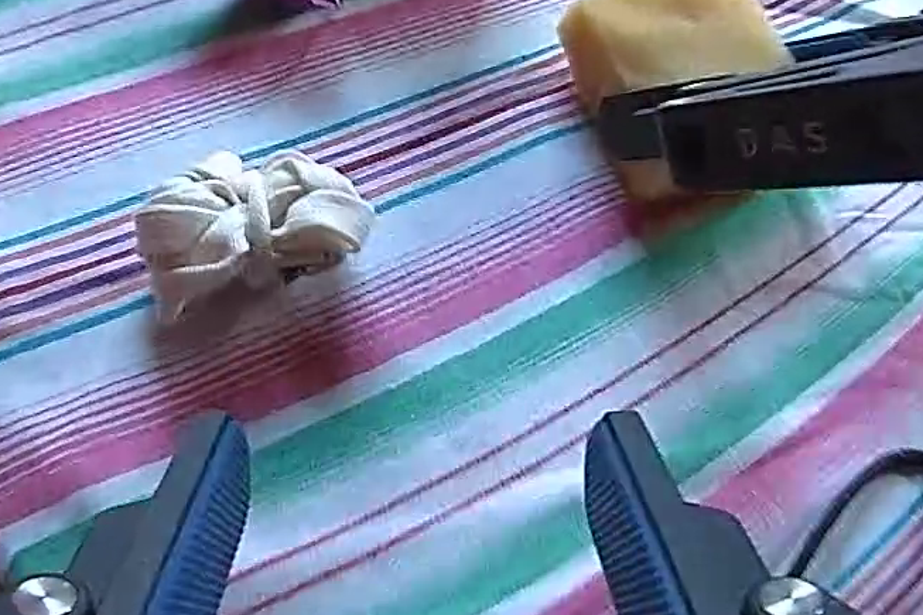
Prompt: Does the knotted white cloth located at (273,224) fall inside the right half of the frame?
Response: no

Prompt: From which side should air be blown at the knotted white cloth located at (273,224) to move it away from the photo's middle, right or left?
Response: right

